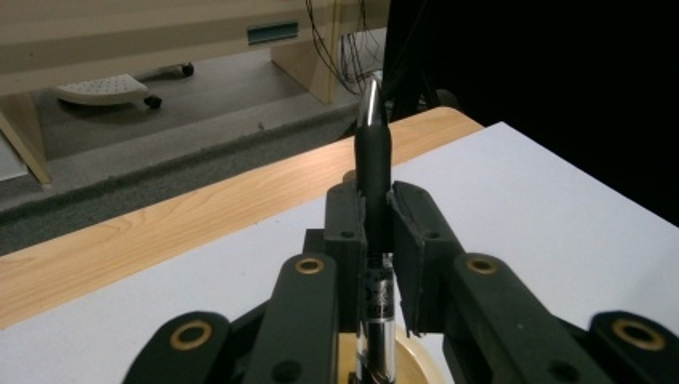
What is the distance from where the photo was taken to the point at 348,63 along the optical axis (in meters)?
1.755

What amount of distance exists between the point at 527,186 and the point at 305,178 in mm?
271

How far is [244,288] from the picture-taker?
0.966 ft

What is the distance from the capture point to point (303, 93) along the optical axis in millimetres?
1791

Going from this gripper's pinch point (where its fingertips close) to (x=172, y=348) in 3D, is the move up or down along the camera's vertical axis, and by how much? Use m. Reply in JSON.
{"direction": "down", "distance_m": 0.017}

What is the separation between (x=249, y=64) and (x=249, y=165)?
0.879m

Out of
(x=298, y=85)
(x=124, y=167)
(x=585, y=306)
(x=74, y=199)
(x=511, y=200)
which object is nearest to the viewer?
(x=585, y=306)

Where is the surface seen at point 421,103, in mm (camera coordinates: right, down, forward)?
(352, -382, 1489)

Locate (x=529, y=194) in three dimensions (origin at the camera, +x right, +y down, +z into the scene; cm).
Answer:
(22.5, 0.2, 41.1)

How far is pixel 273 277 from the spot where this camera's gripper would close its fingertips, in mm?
213

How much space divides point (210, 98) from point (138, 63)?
1.708 ft

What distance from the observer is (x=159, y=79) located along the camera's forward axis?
1771mm

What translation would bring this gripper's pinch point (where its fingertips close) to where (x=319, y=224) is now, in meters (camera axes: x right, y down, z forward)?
(-0.030, 0.025, 0.238)

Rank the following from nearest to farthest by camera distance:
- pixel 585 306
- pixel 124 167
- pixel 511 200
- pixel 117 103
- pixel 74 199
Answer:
pixel 585 306
pixel 511 200
pixel 74 199
pixel 124 167
pixel 117 103

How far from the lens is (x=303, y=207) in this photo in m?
0.366

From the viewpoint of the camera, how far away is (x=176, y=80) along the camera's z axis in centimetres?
177.7

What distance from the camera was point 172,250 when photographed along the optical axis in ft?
1.120

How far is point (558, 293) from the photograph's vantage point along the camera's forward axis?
1.037 feet

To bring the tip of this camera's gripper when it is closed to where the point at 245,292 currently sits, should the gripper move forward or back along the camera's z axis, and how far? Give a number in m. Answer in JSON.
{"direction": "forward", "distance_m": 0.179}

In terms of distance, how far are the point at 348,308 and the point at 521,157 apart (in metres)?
0.458

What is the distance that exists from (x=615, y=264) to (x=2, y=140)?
1496 mm

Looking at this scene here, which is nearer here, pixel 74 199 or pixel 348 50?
pixel 74 199

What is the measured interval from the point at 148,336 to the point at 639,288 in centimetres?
43.4

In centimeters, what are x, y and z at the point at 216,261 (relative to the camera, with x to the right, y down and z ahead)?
(-11.0, 6.2, 31.1)

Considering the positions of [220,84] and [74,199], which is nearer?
[74,199]

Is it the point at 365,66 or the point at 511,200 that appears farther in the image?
the point at 365,66

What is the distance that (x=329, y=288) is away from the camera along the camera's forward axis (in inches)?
2.51
